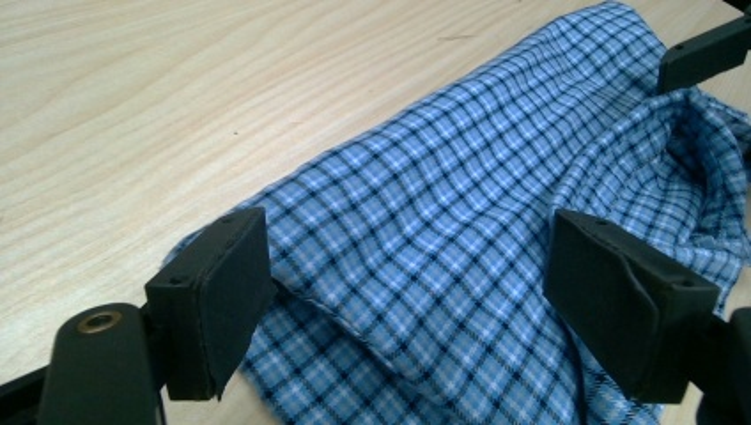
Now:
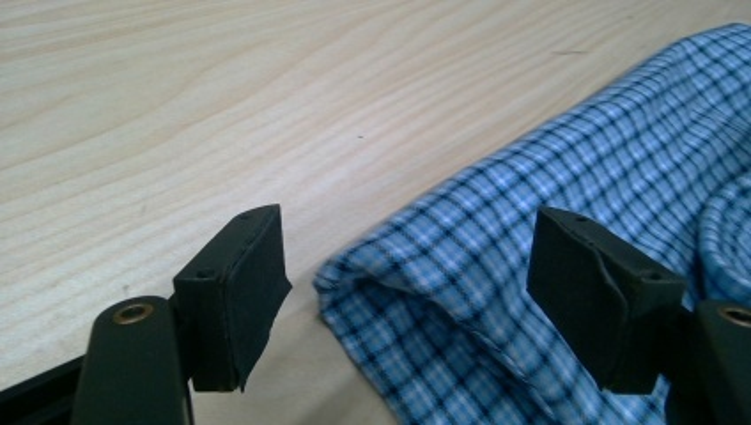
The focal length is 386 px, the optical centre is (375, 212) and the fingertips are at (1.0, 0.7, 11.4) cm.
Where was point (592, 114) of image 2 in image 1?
[455, 91]
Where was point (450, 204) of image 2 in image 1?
[296, 185]
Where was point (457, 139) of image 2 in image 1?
[335, 126]
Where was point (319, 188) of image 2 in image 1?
[190, 185]
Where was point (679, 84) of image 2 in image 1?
[549, 59]
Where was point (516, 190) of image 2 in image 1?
[369, 167]
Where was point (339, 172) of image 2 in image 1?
[211, 168]
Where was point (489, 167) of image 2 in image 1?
[345, 149]
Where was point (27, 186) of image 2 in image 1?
out of view
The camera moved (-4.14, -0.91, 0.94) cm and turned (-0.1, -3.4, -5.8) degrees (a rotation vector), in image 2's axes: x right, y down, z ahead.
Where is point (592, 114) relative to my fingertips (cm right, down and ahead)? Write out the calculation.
In image 1: (455, 91)
Lens distortion: small
Without the rotation = (455, 91) rotated by (0.1, 3.4, 5.8) degrees = (491, 98)
Shift in x = 491 − 592 = -101 px
Pixels from centre = 491 − 375 = 116 px
Depth = (focal length × move right − pixels from centre × move ahead) ÷ shift = (386 × (-4.14) − 116 × 0.94) ÷ (-101) = (-1598.04 − 109.04) ÷ (-101) = -1707.08 ÷ (-101) = 16.9 cm
Right of the camera = (x − centre x) × depth ÷ focal length = (592 − 375) × 16.9 ÷ 386 = 9.5 cm
Down from the camera = (y − centre y) × depth ÷ focal length = (114 − 212) × 16.9 ÷ 386 = -4.3 cm
Offset = (right, down, depth) − fingertips = (9.5, -4.3, 16.9) − (1.0, 0.7, 11.4) = (8.5, -5.0, 5.5) cm
Between the fingers? no
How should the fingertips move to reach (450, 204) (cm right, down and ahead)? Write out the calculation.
In image 1: (296, 185)
Lens distortion: small
Without the rotation = (296, 185) rotated by (0.1, 3.4, 5.8) degrees = (323, 178)
Shift in x = 323 − 450 = -127 px
Pixels from centre = 323 − 375 = -52 px
Depth = (focal length × move right − pixels from centre × move ahead) ÷ shift = (386 × (-4.14) − (-52) × 0.94) ÷ (-127) = (-1598.04 − (-48.88)) ÷ (-127) = -1549.16 ÷ (-127) = 12.2 cm
Right of the camera = (x − centre x) × depth ÷ focal length = (450 − 375) × 12.2 ÷ 386 = 2.4 cm
Down from the camera = (y − centre y) × depth ÷ focal length = (204 − 212) × 12.2 ÷ 386 = -0.3 cm
Offset = (right, down, depth) − fingertips = (2.4, -0.3, 12.2) − (1.0, 0.7, 11.4) = (1.4, -1.0, 0.8) cm
Between the fingers? maybe
